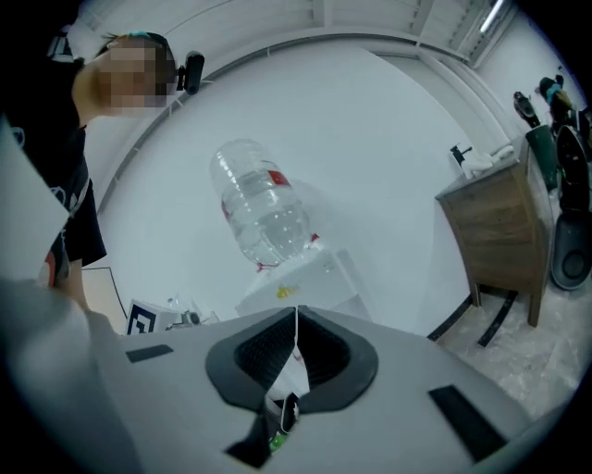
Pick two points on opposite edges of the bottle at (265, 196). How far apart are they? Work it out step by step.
Physical size ≈ 20.4 cm
Edge pixels: (225, 217), (289, 185)
Size in pixels = √((289 - 225)² + (217 - 185)²) = 72 px
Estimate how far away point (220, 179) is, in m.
0.385
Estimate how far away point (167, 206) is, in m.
0.757
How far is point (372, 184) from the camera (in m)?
0.586
